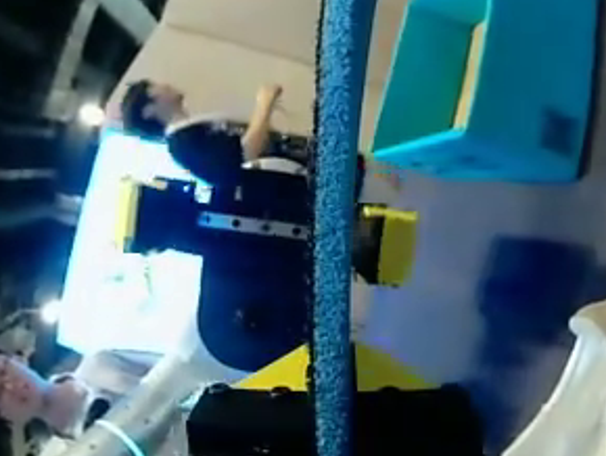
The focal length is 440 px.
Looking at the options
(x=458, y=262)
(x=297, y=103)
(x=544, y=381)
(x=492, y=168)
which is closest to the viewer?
(x=544, y=381)

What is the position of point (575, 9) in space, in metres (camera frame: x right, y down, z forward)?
(0.287, -0.226, 0.358)

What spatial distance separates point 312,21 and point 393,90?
172.1 centimetres

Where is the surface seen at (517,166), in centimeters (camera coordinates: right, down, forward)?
(22.1, -6.1, 41.5)

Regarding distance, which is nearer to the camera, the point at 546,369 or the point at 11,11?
the point at 546,369

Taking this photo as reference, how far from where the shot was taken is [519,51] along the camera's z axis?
35.6 centimetres

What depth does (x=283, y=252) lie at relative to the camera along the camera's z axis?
0.23m

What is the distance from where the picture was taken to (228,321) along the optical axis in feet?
0.78

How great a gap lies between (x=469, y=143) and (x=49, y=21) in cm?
538.0

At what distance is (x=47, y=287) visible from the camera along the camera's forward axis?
515.0cm

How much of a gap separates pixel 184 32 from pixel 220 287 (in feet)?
7.50

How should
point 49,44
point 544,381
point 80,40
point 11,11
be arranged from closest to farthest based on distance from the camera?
point 544,381
point 11,11
point 49,44
point 80,40

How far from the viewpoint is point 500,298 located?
1.569 feet

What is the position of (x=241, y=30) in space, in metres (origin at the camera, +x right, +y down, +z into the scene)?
(-0.346, -1.049, 2.181)

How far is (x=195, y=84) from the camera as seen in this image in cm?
202.2

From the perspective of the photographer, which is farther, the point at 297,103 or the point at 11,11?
the point at 11,11

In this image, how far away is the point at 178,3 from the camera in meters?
2.12

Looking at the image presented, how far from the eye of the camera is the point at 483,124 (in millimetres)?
360

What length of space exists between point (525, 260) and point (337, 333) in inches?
17.37

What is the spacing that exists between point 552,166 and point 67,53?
5711 mm

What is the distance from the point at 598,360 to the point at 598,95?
0.28 metres

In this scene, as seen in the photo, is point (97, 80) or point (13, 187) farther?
point (97, 80)

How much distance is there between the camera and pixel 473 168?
0.51 metres
